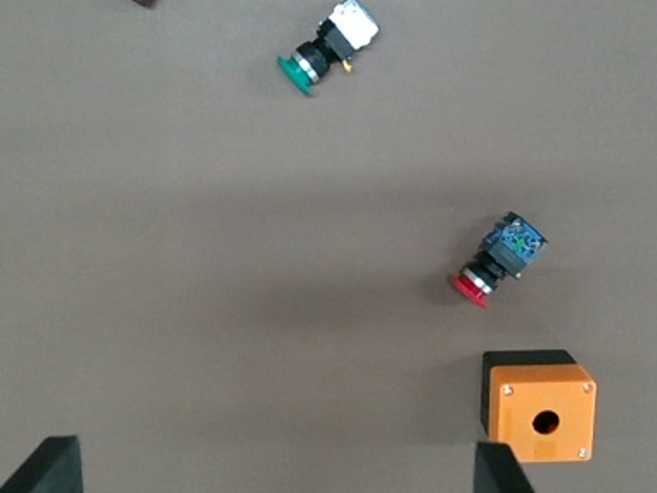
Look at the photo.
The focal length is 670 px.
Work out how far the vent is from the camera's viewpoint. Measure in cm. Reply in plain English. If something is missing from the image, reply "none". none
Work out how far the point at <635, 57> is from the camera's viewpoint. Measure in cm. Reply in plain English. I'd say 53.0 cm.
distance from camera to the point at <137, 286>, in cm? Reply in plain English. 57.9 cm or so.
